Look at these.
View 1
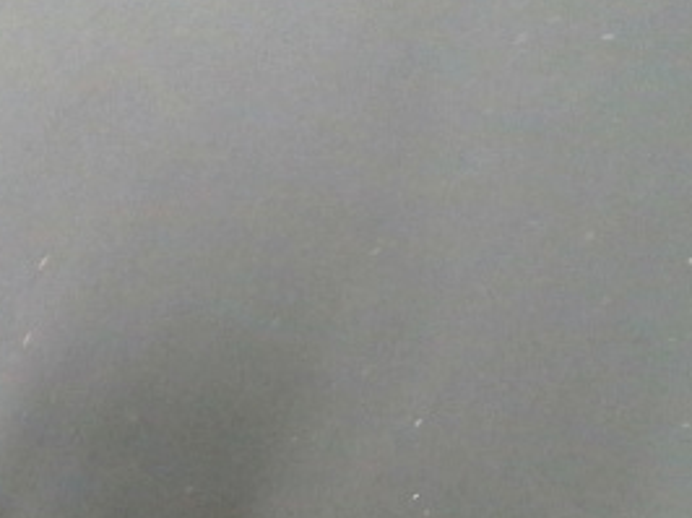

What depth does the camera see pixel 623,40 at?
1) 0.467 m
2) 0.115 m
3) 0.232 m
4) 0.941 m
1
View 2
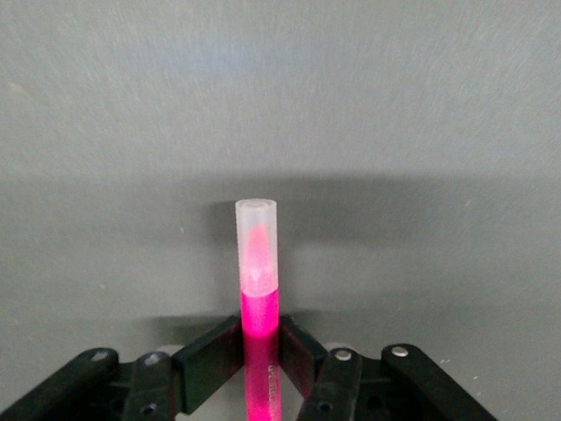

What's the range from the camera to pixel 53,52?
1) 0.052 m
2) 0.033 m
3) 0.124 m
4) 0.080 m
3
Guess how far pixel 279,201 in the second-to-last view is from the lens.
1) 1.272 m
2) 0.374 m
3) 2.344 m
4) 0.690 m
2
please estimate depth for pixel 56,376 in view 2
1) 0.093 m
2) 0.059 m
1
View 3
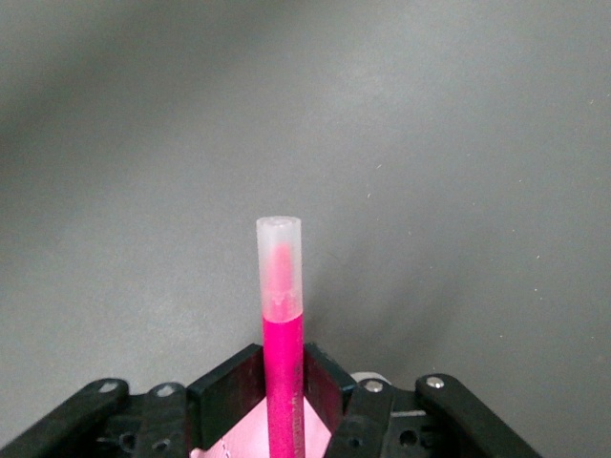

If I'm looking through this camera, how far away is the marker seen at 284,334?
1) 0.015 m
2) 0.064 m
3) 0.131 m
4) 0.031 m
3
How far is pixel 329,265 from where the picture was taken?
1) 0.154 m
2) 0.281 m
2
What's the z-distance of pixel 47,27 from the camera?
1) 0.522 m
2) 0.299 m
2
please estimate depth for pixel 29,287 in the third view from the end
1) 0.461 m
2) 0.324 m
2
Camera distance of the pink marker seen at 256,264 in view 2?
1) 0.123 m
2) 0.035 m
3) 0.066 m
1
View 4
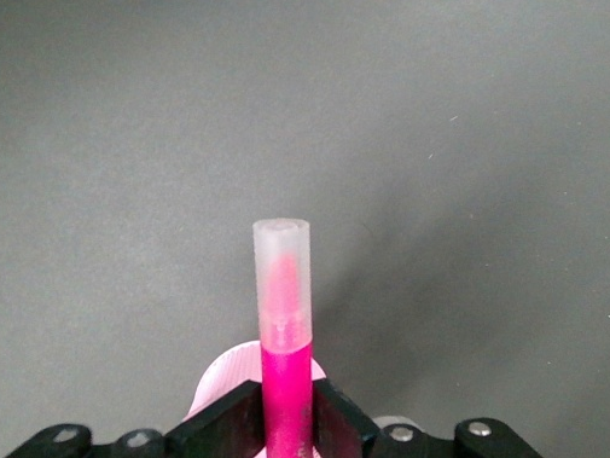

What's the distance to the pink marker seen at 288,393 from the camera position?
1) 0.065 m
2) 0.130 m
2
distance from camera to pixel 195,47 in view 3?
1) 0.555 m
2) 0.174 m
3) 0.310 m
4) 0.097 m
3
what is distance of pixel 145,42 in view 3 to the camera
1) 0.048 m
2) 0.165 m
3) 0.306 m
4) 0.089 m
3
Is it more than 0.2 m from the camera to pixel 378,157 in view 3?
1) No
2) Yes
2
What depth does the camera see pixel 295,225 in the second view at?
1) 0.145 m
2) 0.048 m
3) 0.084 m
1
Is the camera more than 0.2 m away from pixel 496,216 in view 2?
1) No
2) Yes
1
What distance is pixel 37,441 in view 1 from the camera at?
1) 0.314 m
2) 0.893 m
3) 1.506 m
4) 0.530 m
1
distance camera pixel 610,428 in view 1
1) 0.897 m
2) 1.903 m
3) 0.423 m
3
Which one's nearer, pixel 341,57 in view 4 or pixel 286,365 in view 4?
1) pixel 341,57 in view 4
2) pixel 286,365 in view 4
2
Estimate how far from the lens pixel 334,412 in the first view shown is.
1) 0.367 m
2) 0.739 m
1
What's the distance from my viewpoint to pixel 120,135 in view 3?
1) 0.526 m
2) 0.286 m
2
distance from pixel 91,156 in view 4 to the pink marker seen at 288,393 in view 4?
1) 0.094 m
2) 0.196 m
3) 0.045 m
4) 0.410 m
2
